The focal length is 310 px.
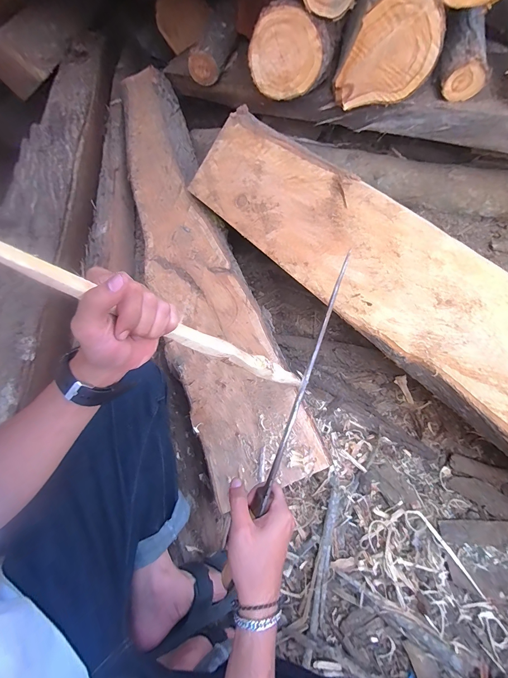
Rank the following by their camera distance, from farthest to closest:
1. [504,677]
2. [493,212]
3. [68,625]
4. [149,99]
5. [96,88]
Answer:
[96,88] → [149,99] → [493,212] → [504,677] → [68,625]

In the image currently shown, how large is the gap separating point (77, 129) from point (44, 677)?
152.7cm

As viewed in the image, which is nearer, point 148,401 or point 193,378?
point 148,401

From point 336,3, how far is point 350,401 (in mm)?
1011

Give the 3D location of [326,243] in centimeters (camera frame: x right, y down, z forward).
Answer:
(18.2, -24.1, 78.5)

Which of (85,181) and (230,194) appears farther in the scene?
(85,181)

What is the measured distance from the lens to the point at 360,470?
0.826 m

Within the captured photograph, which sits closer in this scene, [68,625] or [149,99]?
[68,625]

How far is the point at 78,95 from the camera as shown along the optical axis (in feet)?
4.344

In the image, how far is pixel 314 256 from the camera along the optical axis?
79.8 centimetres

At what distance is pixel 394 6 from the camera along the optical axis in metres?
0.745

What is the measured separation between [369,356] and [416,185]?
687mm

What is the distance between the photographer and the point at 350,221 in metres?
0.758

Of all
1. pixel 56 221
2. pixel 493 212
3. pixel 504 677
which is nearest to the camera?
pixel 504 677

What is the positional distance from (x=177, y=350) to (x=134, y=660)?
0.582 m

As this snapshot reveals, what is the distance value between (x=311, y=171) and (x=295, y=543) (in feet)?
3.083

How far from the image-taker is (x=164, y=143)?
3.722 feet

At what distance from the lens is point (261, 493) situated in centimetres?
37.1

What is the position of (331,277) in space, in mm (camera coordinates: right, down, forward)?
(192, -152, 777)

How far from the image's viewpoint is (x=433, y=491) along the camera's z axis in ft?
2.683

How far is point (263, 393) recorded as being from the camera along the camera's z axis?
74.9 cm

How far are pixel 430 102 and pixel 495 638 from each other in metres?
1.332

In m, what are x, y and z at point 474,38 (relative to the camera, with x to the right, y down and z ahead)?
(0.567, -0.772, 0.804)
